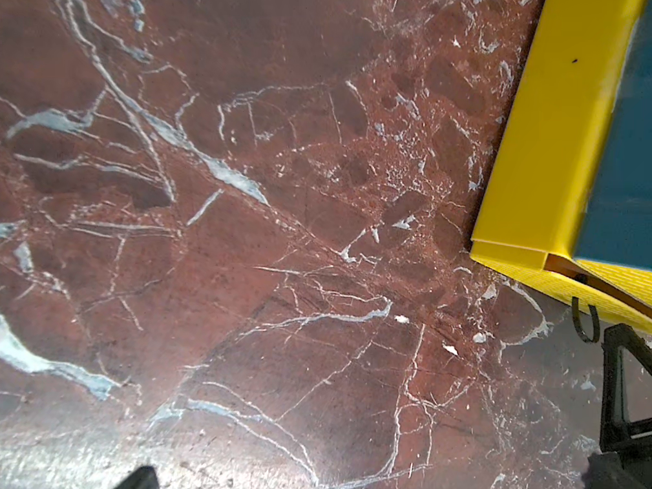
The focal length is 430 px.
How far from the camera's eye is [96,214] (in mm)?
194

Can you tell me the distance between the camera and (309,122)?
0.756ft

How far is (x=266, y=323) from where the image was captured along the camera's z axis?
233mm

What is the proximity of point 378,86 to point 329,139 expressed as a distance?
0.141ft

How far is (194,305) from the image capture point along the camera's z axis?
0.216 meters

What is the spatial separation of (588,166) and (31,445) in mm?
284

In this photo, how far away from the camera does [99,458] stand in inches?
8.12

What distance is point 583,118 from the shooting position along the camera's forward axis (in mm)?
224

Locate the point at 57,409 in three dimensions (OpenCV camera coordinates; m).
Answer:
(-0.111, 0.065, 0.197)

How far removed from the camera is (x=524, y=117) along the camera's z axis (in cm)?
26.4

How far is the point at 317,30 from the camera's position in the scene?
22.6 centimetres

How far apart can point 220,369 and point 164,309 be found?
0.132 ft

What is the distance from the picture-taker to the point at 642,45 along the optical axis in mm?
211

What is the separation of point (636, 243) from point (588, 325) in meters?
0.202

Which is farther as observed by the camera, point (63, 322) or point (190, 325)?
point (190, 325)

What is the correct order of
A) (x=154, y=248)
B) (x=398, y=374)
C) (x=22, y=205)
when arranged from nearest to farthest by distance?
(x=22, y=205), (x=154, y=248), (x=398, y=374)

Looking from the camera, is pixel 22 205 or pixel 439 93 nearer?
pixel 22 205

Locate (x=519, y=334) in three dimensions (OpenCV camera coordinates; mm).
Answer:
(153, 66, 325)

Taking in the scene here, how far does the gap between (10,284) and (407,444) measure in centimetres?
23.2

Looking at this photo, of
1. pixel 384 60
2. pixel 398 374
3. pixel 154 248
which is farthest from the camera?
pixel 398 374

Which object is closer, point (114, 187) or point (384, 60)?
point (114, 187)

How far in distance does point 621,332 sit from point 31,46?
14.20 inches

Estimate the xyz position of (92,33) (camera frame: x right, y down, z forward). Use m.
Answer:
(-0.093, -0.080, 0.186)
